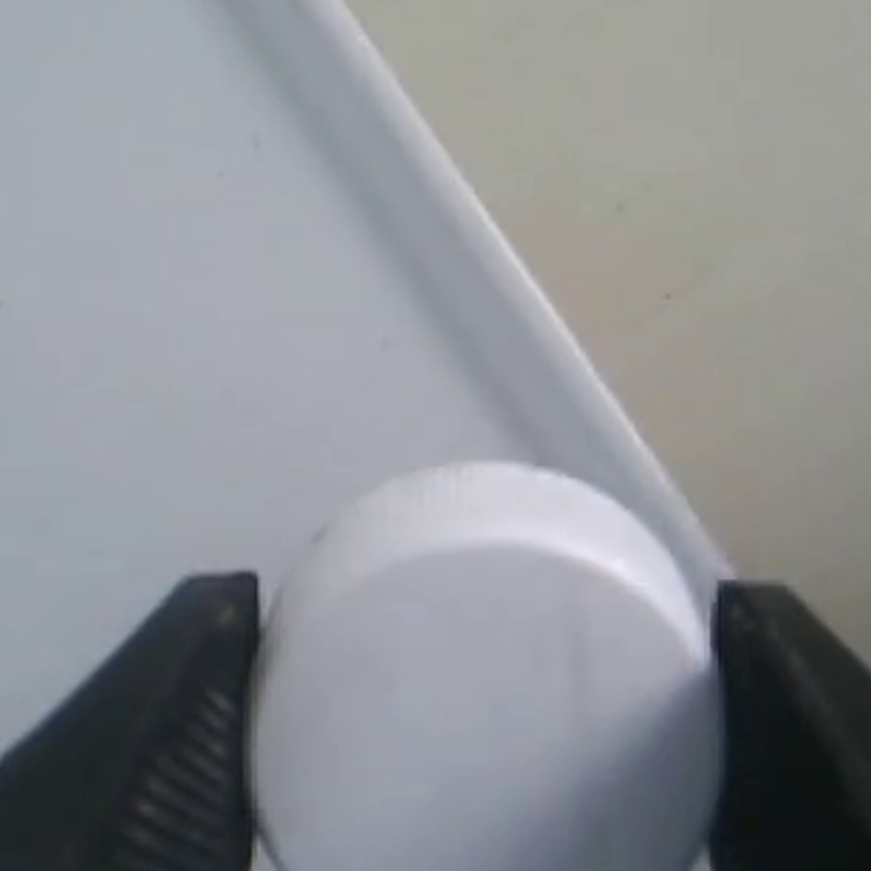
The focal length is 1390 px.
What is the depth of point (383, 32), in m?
0.266
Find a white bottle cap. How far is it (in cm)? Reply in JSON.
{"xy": [479, 651], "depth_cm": 10.5}
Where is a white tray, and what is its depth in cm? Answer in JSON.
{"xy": [32, 250], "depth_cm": 27.2}
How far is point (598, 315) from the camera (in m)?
0.262
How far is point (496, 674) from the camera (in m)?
0.105
